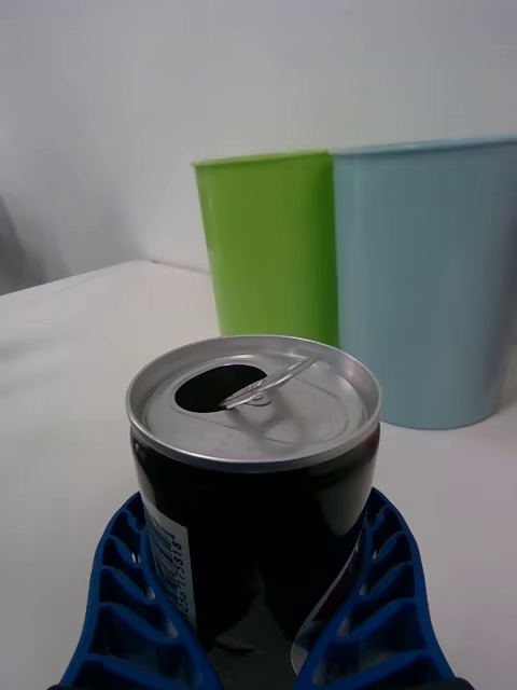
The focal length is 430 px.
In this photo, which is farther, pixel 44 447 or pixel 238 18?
pixel 238 18

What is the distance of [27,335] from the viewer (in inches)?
26.13

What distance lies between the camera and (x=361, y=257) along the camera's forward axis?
0.331 meters

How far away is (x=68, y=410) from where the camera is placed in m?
0.447

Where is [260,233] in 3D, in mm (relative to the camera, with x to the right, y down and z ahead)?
(6, -110, 407)

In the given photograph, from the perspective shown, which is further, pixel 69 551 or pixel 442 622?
pixel 69 551

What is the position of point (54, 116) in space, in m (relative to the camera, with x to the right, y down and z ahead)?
(-0.491, -0.569, 1.030)

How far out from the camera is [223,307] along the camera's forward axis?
1.553ft

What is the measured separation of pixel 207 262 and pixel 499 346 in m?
0.629

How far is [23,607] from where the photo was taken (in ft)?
0.810

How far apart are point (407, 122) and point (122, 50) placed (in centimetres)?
58.8

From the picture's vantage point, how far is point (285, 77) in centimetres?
56.9

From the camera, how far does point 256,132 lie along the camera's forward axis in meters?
0.638

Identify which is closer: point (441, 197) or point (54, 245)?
point (441, 197)

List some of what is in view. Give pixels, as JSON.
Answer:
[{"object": "aluminum can", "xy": [254, 463]}]

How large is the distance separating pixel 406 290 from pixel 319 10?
1.349 ft

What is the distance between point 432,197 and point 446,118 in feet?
0.800

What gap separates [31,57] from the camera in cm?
99.3
